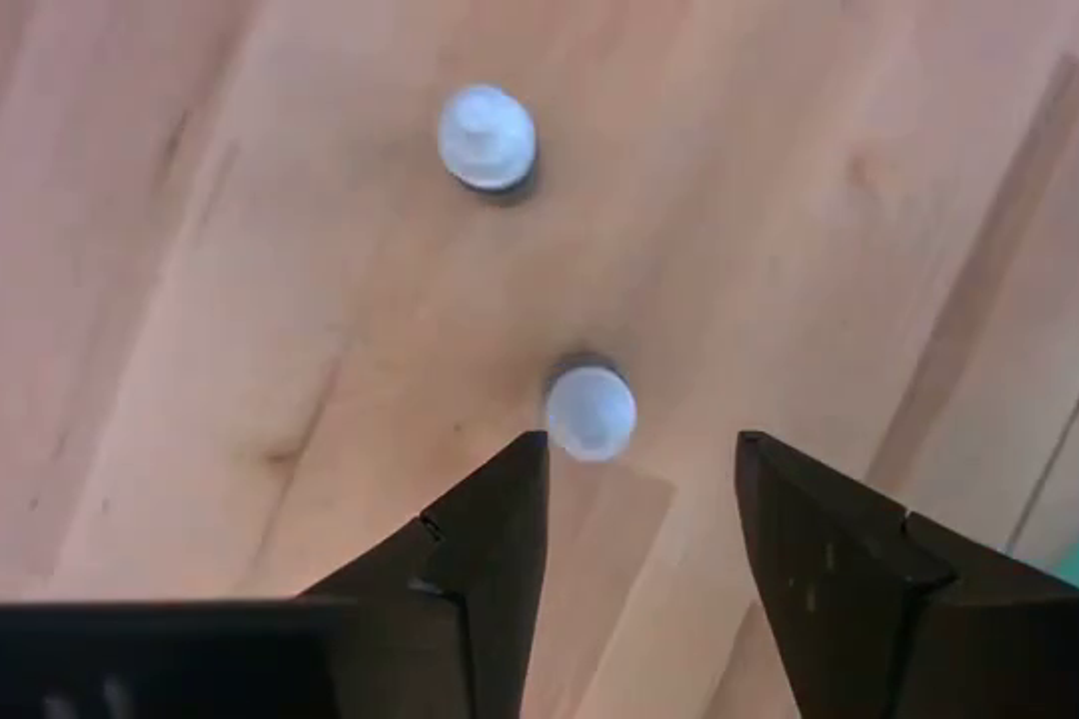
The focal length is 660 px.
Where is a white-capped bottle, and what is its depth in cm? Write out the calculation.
Location: (588, 408)
Endpoints: (591, 366), (591, 462)
Span in pixels = 462 - 366 = 96 px
Real span ≈ 1.9 cm
Depth = focal length · real span / span in pixels = 660 · 1.9 / 96 = 13.1 cm
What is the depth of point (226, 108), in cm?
14.9
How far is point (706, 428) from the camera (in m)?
0.163
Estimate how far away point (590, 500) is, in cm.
16.3
